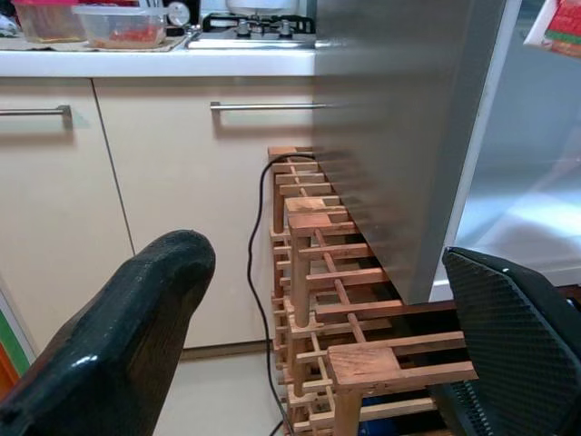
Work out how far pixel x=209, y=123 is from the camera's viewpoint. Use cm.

64.3 cm.

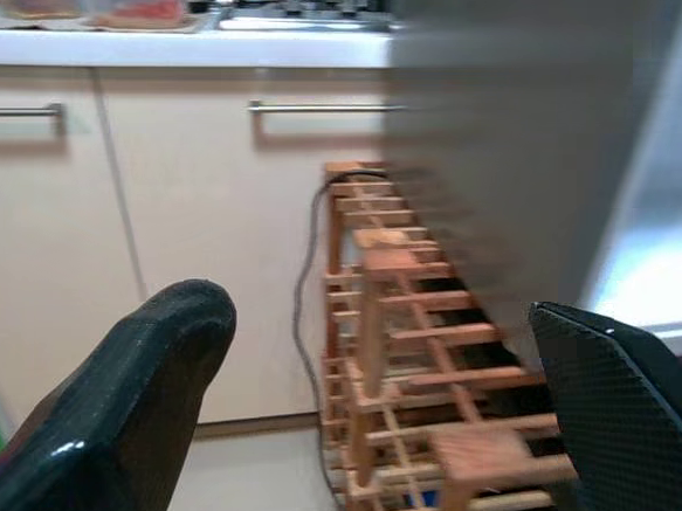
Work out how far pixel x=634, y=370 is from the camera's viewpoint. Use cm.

7.0 cm.

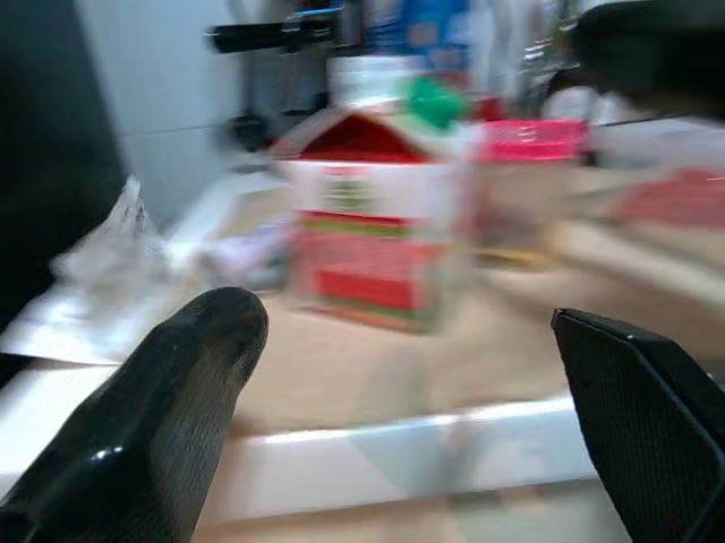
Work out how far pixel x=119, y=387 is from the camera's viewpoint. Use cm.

6.2 cm.

